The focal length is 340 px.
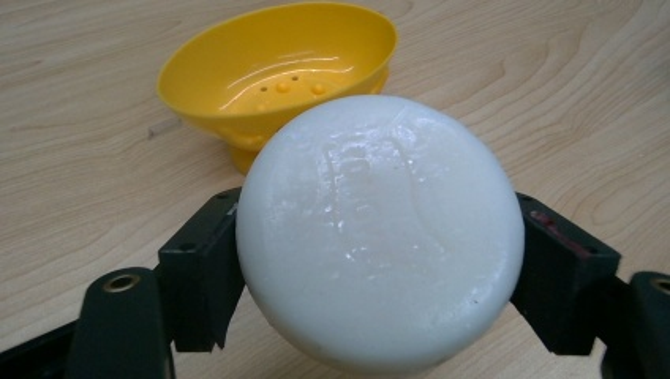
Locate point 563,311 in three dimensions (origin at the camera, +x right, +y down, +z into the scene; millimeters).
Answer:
(45, 24, 67)

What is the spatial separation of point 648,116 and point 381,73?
219 millimetres

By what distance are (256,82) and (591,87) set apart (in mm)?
247

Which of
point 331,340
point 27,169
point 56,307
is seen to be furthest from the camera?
point 27,169

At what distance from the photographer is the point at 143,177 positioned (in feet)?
0.639

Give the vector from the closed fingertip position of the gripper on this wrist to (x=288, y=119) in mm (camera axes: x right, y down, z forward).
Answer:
(-31, -40, 43)

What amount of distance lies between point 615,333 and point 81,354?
0.293ft

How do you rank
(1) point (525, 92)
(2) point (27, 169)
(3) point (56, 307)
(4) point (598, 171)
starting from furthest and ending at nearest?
(1) point (525, 92) > (4) point (598, 171) > (2) point (27, 169) > (3) point (56, 307)

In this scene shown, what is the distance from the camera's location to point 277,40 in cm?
19.7

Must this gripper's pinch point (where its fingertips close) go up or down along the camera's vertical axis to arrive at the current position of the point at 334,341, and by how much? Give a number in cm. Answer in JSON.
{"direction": "down", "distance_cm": 1.9}

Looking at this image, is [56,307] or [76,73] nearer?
[56,307]

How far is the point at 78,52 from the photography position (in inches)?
9.59

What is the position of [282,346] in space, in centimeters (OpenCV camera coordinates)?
(-2.4, 7.1, 15.6)

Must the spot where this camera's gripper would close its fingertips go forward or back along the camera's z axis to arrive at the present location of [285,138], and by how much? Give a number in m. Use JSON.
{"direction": "back", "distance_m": 0.041}

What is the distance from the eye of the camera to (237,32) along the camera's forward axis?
0.185 m

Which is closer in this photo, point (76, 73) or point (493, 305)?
point (493, 305)

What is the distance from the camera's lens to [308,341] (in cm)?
6.0

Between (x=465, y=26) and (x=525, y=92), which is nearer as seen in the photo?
(x=525, y=92)

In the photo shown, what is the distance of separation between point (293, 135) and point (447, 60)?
0.230 meters

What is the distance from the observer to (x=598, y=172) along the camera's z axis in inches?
8.53

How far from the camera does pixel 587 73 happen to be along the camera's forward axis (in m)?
0.266

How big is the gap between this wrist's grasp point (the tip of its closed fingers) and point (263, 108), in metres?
0.106

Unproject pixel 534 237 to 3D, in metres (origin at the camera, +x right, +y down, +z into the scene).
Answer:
(0.043, 0.010, 0.074)

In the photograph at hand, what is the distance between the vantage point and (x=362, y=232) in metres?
0.063

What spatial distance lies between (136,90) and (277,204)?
21.5 centimetres

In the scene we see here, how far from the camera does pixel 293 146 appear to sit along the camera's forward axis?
71mm

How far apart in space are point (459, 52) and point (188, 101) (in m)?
0.207
